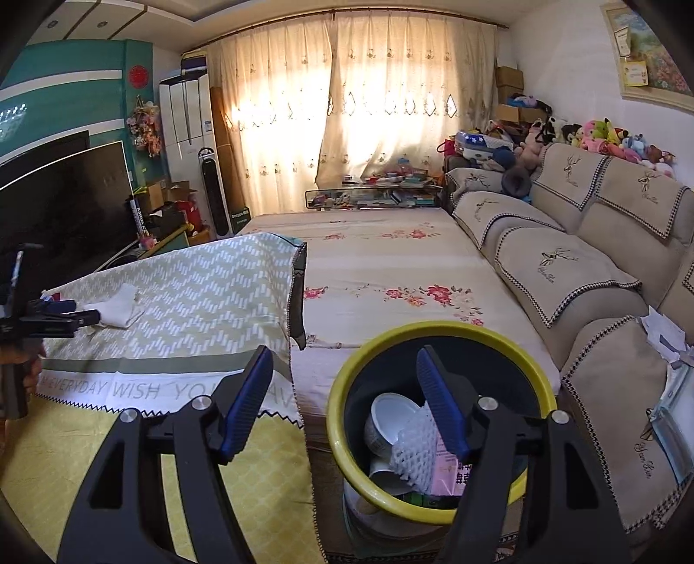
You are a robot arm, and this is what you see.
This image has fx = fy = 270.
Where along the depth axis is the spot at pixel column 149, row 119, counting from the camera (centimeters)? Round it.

153

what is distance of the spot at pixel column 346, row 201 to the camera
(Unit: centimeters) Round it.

240

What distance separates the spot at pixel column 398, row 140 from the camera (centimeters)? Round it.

233

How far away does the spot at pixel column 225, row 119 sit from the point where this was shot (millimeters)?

2192

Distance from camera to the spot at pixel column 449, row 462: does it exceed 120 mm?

yes

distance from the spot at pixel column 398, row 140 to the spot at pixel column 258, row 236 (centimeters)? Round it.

243

